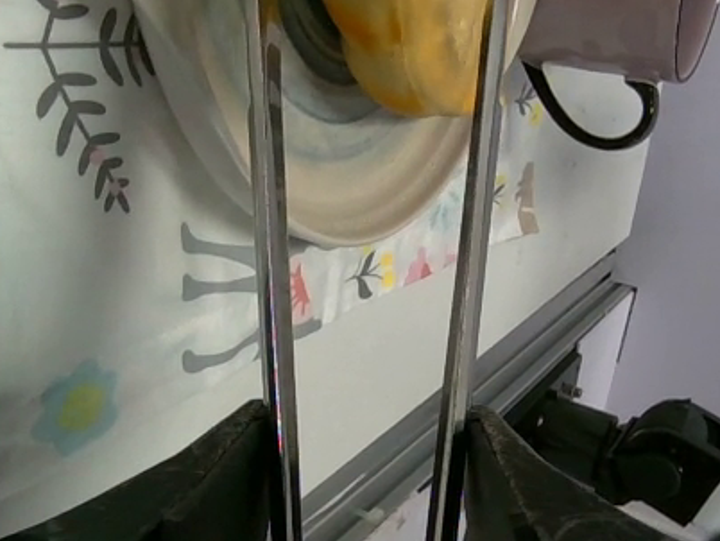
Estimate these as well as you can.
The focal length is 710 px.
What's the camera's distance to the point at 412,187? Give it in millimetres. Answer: 281 millimetres
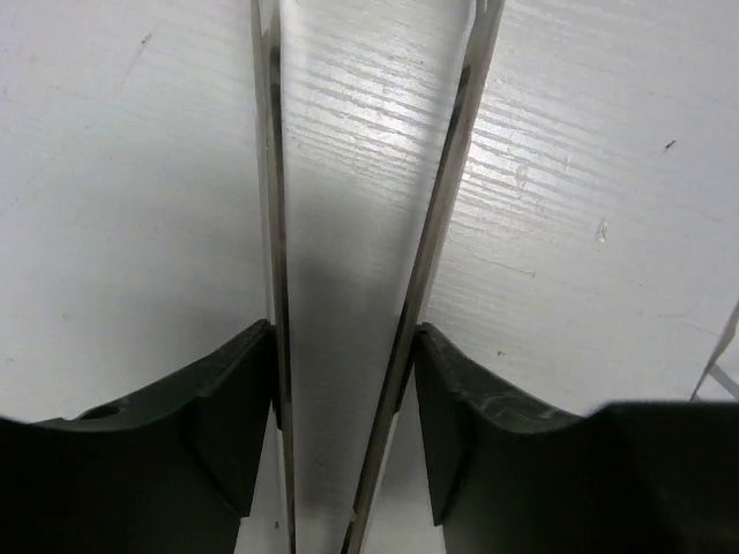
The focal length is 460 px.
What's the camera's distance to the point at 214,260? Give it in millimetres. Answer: 144 millimetres
